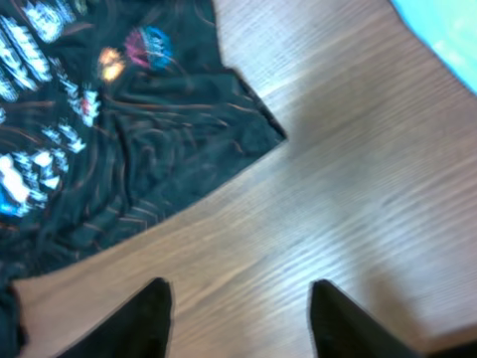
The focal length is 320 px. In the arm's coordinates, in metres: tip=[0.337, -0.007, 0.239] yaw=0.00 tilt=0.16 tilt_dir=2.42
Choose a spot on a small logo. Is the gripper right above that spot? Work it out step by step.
Small logo: pixel (148, 45)
Spot straight below the gripper: (271, 135)
Offset right in the picture ≈ -0.125 m
Offset up in the picture ≈ 0.087 m
Picture right, in the arm's axes = (cos(yaw), sin(yaw)) = (cos(0.00), sin(0.00)) = (1.000, 0.000)
Picture up, in the arm's axes = (-sin(yaw), cos(yaw)) = (0.000, 1.000)
Move = offset right × picture right + offset up × picture up = -0.125 × (1.000, 0.000) + 0.087 × (0.000, 1.000) = (-0.125, 0.087) m
New position = tip + move = (0.337, -0.007) + (-0.125, 0.087) = (0.212, 0.080) m
Length of the move = √((-0.125)² + 0.087²) = 0.152 m
Lined up (within 0.02 m)? 0.152 ≥ 0.02, so no
